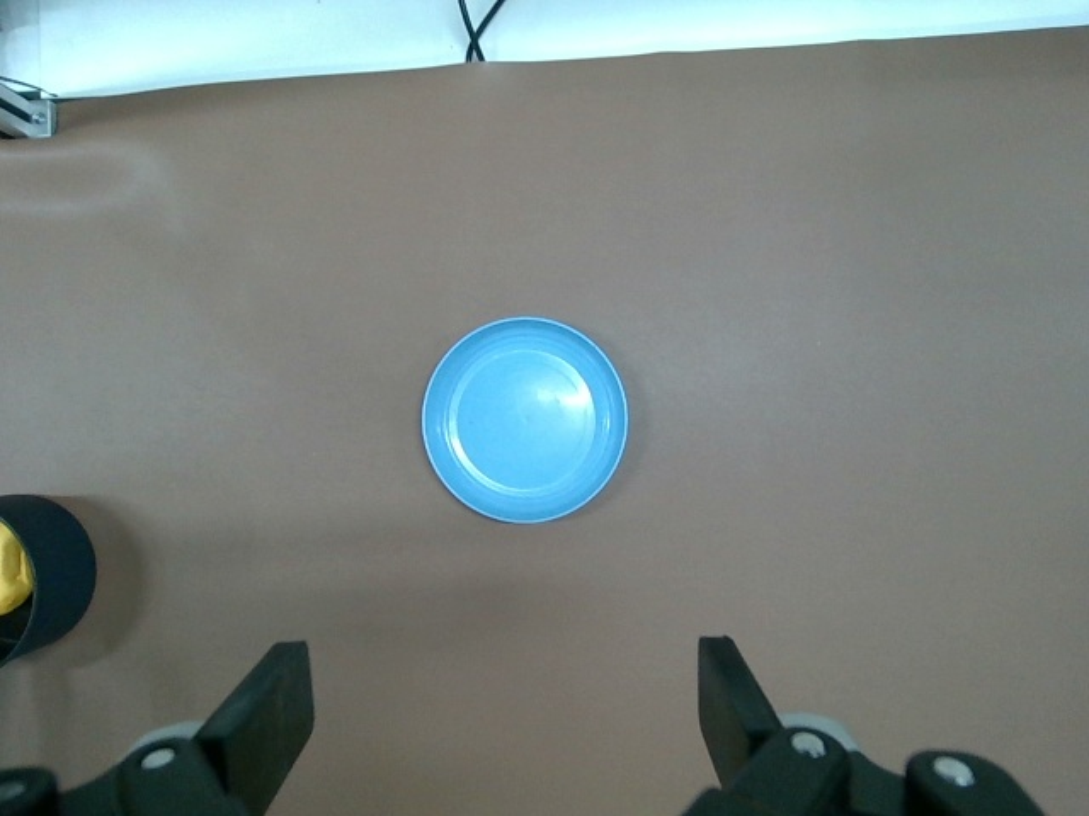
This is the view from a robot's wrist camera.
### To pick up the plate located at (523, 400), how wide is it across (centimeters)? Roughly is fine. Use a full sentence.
To fit around the plate located at (523, 400), the fingers should spread 20 centimeters.

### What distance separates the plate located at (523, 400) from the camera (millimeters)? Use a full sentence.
The distance from the camera to the plate located at (523, 400) is 645 millimeters.

